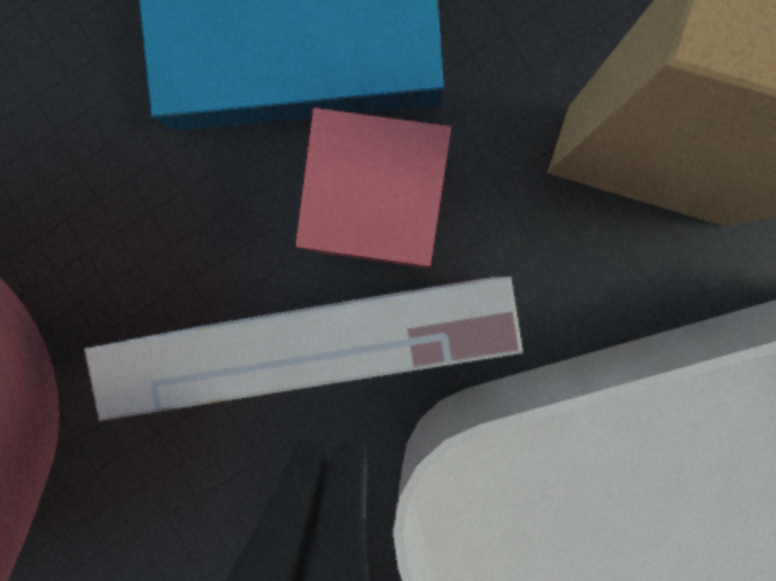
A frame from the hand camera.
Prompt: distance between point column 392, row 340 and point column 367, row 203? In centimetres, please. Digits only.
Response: 4.8

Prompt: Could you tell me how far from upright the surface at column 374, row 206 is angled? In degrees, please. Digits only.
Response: 90

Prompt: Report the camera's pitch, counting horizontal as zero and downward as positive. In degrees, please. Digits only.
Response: 86

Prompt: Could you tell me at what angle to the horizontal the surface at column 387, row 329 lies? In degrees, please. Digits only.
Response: 0

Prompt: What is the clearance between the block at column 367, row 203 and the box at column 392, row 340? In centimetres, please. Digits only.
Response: 0.6

